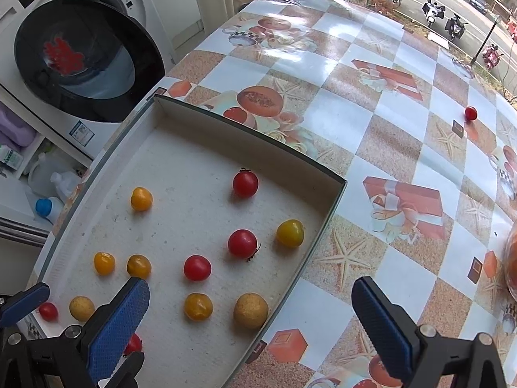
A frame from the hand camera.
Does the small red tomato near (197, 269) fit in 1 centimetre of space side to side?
No.

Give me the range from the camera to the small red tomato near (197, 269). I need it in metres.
0.182

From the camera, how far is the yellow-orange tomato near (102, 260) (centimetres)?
19.2

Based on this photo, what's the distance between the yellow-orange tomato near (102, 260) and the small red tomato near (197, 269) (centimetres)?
9.5

